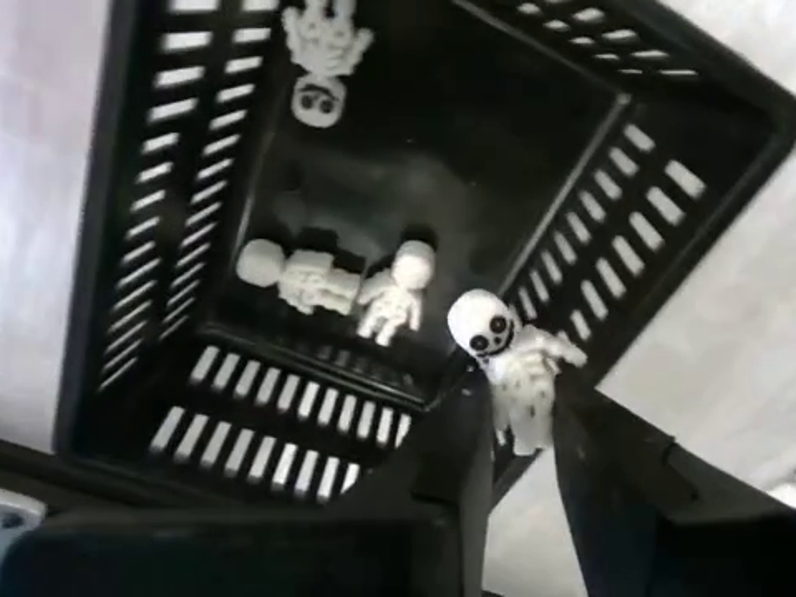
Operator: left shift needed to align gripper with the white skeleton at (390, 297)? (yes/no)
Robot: Yes.
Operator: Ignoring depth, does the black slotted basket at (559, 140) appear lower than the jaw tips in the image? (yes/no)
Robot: No.
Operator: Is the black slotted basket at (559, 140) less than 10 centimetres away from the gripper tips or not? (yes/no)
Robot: Yes.
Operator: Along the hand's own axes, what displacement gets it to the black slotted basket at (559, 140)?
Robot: Right 1.3 centimetres, up 4.7 centimetres, forward 5.3 centimetres.
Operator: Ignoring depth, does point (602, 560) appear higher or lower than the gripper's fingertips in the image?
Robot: Lower.
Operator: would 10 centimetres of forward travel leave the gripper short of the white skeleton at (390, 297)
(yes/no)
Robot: No.
